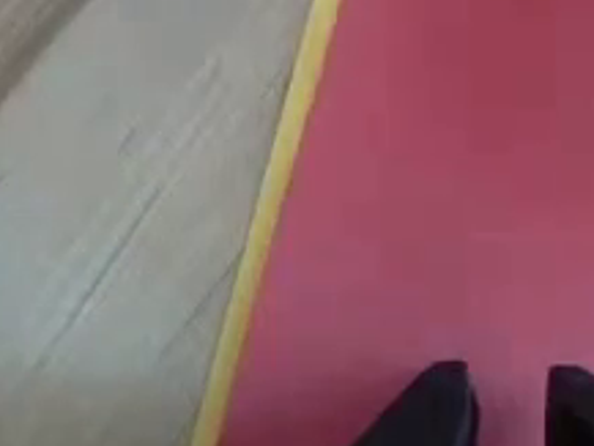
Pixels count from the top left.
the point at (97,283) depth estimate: 9.2 centimeters
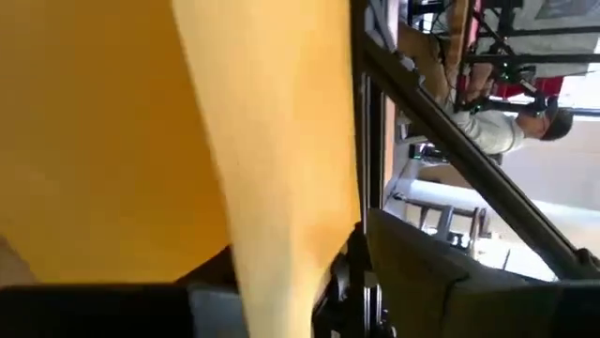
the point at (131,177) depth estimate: 11.8 centimeters
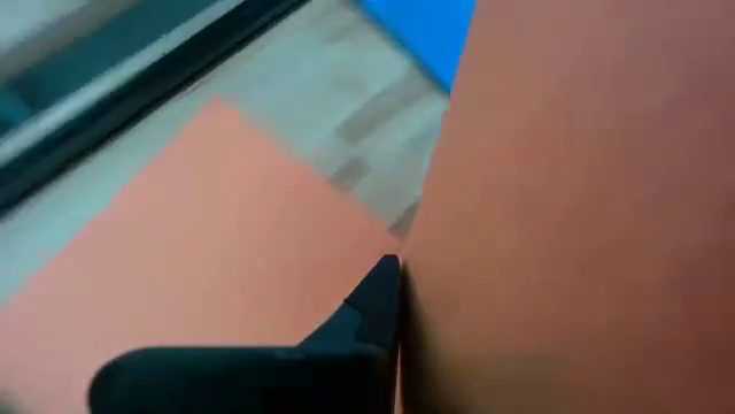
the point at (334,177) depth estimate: 29.3 centimeters
